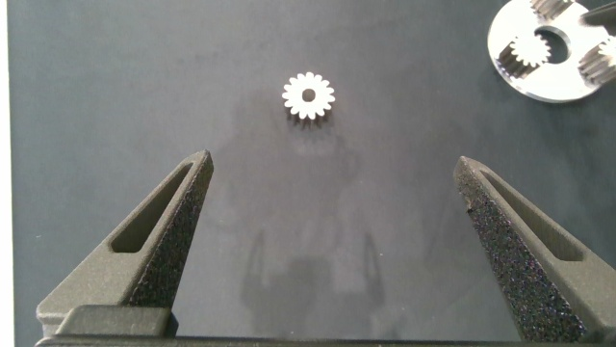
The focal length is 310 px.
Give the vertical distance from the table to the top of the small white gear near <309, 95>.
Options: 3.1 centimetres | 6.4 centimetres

3.1 centimetres

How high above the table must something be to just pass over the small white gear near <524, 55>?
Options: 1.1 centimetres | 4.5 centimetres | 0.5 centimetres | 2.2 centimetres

2.2 centimetres

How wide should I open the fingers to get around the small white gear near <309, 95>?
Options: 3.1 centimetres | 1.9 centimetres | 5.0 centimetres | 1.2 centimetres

5.0 centimetres

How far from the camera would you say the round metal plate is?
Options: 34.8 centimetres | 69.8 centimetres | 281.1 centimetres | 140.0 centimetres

34.8 centimetres

